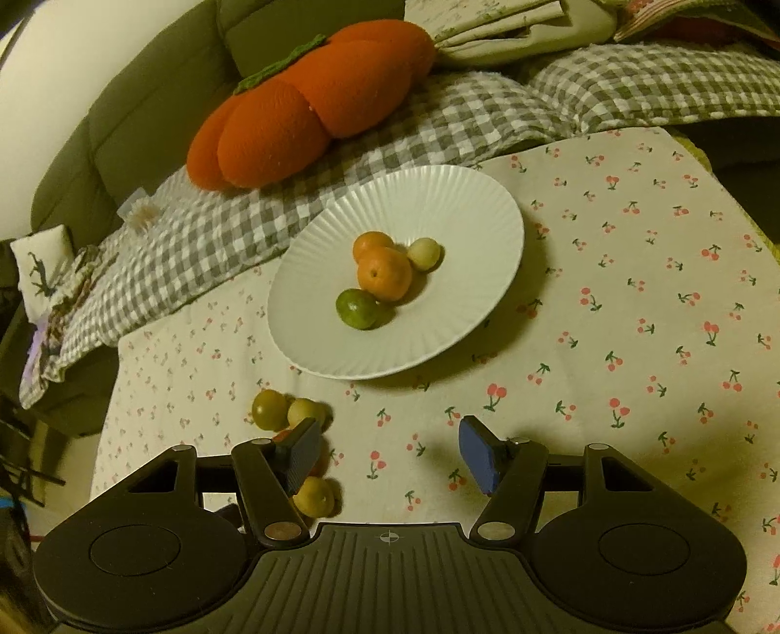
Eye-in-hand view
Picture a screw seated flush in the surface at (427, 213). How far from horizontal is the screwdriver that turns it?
61 deg.
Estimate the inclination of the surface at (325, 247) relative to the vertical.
63 deg.
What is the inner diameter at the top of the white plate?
0.199 m.
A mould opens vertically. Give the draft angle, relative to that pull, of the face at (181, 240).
70 deg.
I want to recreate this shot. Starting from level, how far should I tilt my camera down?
47 deg.
